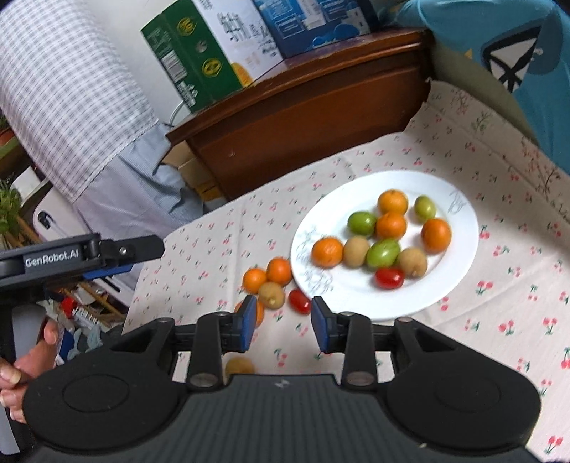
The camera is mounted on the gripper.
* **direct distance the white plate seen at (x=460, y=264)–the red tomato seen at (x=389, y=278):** 0.066 meters
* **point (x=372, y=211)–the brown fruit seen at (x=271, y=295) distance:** 0.152 meters
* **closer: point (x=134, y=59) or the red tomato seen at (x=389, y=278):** the red tomato seen at (x=389, y=278)
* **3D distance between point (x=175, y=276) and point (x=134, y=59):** 0.770 meters
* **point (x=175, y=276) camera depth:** 0.396 meters
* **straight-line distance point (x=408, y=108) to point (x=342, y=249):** 0.293 meters
